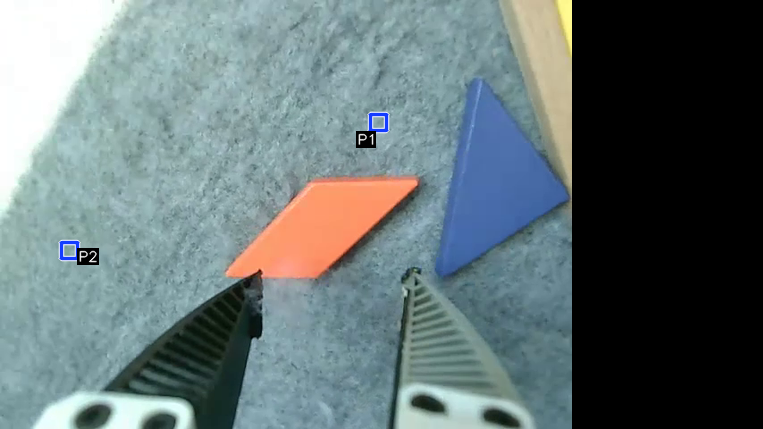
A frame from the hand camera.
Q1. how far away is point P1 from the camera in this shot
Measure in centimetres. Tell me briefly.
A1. Around 13.6cm.

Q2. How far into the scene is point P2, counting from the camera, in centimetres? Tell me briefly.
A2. Estimated at 17.0cm.

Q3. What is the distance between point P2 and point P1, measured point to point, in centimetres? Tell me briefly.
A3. Just about 13.5cm.

